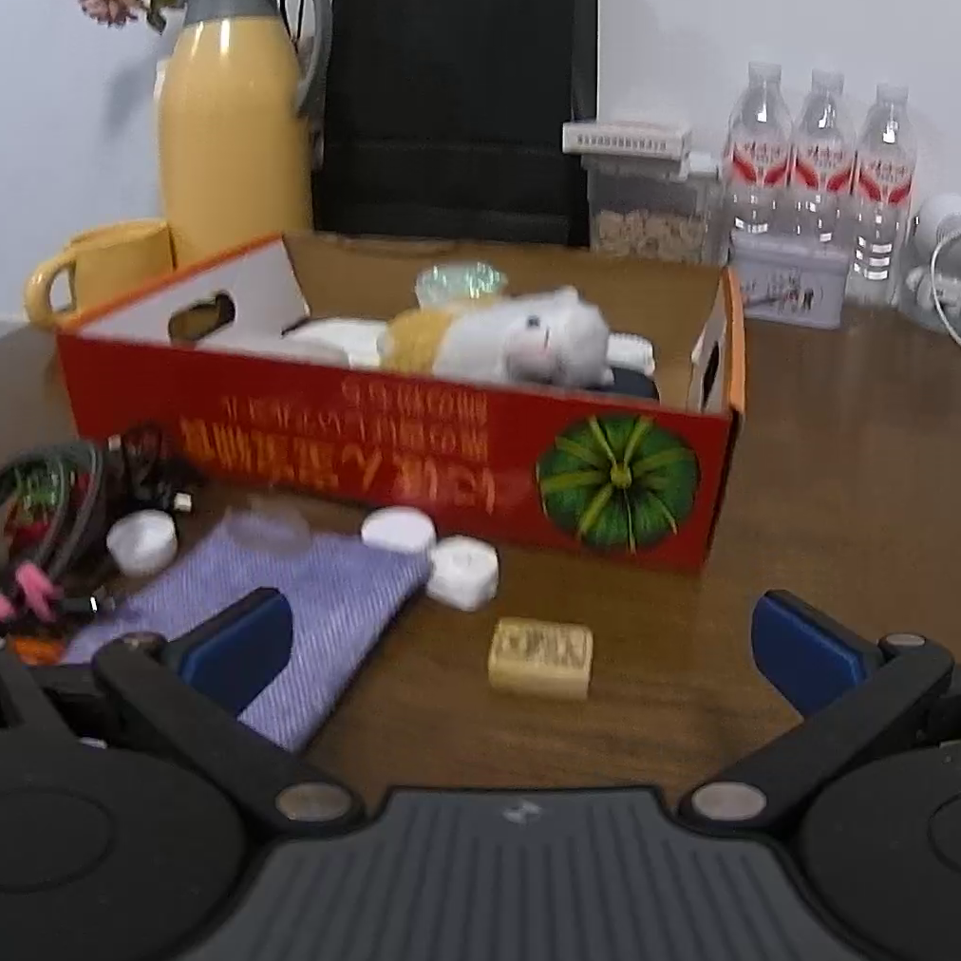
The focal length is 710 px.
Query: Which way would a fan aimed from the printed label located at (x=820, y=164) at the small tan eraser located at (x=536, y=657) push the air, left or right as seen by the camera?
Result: left
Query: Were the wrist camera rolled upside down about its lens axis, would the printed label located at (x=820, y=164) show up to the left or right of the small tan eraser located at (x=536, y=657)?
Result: left
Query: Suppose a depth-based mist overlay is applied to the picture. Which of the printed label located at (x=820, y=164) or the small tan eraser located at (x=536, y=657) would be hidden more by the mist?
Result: the printed label
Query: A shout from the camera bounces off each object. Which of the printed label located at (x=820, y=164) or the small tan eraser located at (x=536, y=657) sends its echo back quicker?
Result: the small tan eraser
